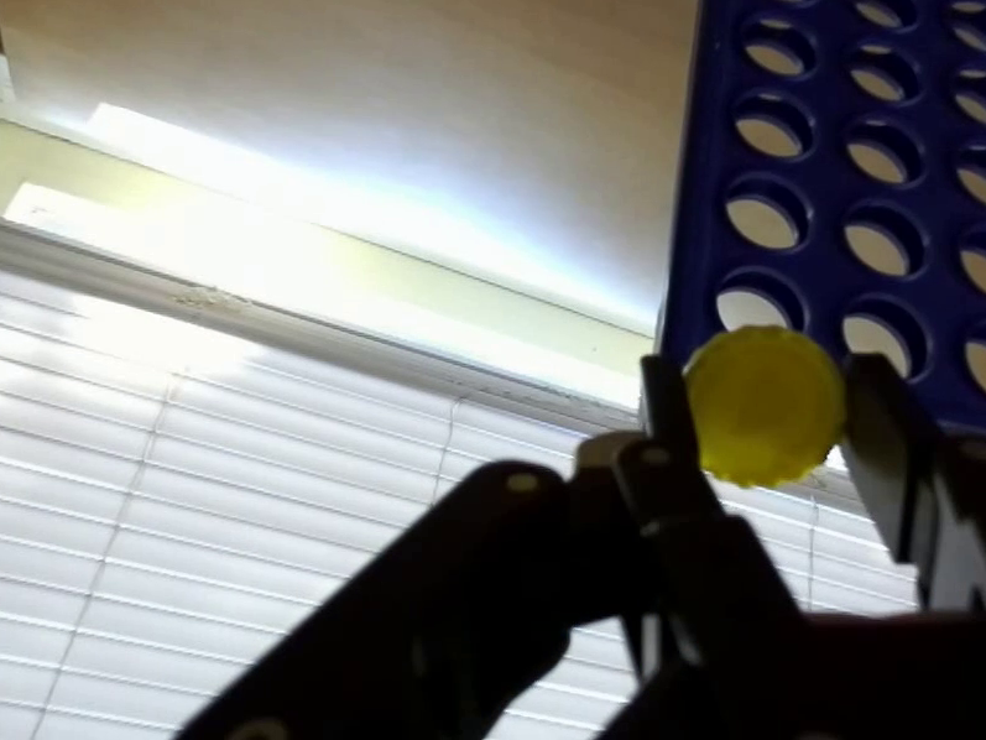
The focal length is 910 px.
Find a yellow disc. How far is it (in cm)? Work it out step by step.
Location: (765, 417)
Edges: (753, 325), (783, 484)
Span in pixels = √((783 − 753)² + (484 − 325)²) = 162 px
Physical span ≈ 2.8 cm
Distance from the camera = focal length × physical span / span in pixels = 910 × 2.8 / 162 = 15.7 cm
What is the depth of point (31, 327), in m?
0.59
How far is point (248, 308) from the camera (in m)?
0.65
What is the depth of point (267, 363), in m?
0.64
